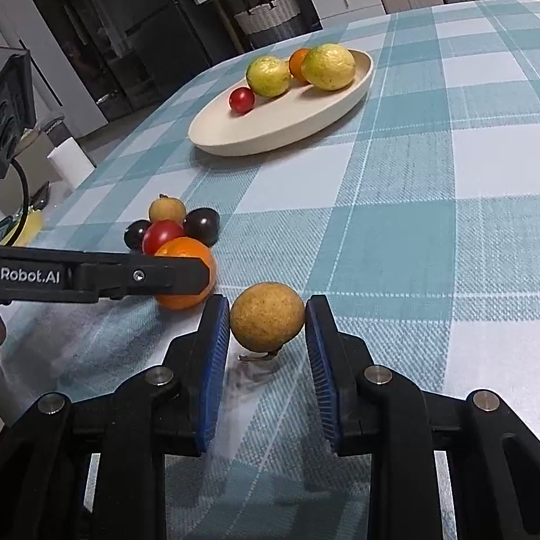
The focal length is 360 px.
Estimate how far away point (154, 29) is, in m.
1.98
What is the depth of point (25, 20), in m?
2.30
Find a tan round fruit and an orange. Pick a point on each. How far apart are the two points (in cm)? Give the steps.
Tan round fruit: at (266, 315), depth ≈ 11.6 cm
Orange: at (184, 246), depth ≈ 19.1 cm
Offset across the image ≈ 4.7 cm
Depth offset = 19.1 - 11.6 = 7.5 cm
Straight-line distance = √(offset across the image² + depth offset²) = √(4.7² + 7.5²) = 8.9 cm
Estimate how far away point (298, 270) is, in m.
0.19
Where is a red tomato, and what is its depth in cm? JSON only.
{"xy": [240, 99], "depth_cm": 38.6}
